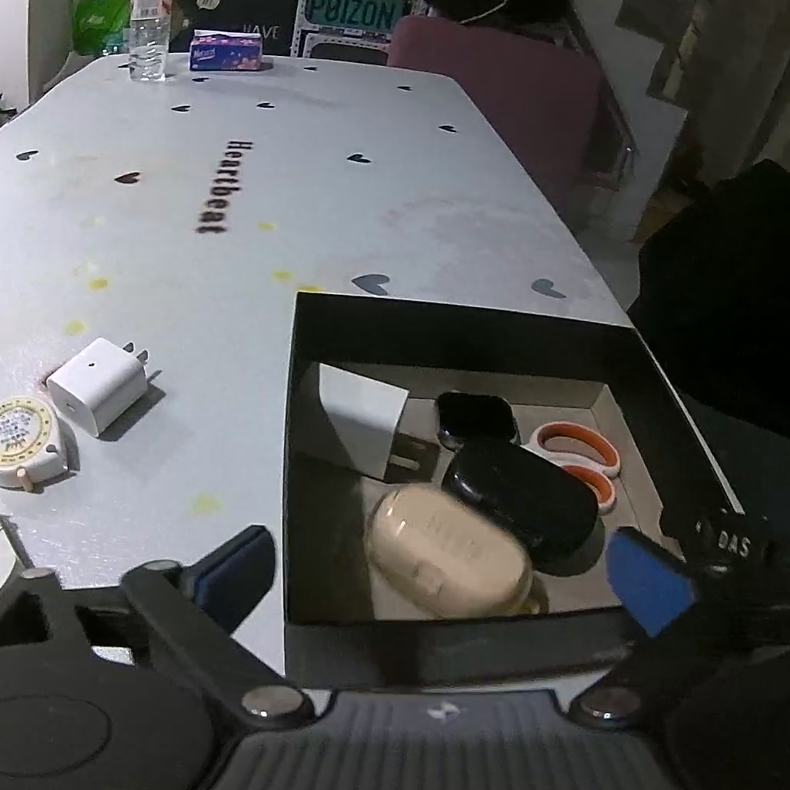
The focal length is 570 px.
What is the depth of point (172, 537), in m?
0.238
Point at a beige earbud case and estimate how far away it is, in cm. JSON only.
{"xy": [443, 551], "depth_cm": 22.2}
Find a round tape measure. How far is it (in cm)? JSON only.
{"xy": [17, 441], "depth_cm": 22.8}
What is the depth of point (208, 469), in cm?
27.0
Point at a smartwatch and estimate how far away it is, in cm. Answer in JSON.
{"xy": [476, 417], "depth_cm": 32.1}
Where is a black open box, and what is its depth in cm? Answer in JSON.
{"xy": [466, 312], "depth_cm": 30.2}
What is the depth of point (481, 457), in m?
0.275
